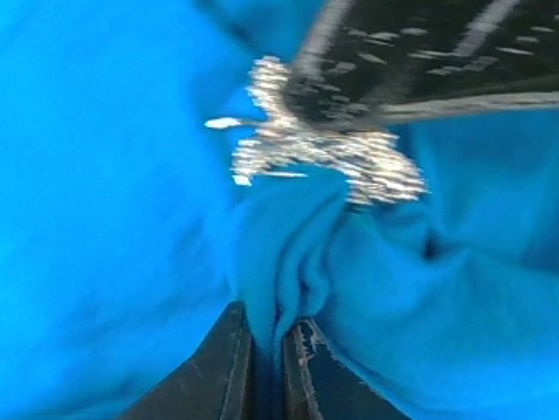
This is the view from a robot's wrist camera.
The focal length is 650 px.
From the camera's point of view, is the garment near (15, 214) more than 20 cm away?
no
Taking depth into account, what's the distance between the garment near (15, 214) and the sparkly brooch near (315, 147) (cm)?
approximately 7.7 cm
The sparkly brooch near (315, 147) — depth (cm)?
approximately 14.6 cm
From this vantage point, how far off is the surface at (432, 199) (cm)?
approximately 14.9 cm
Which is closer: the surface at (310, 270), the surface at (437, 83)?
the surface at (437, 83)
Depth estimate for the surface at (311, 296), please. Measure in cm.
approximately 14.9 cm
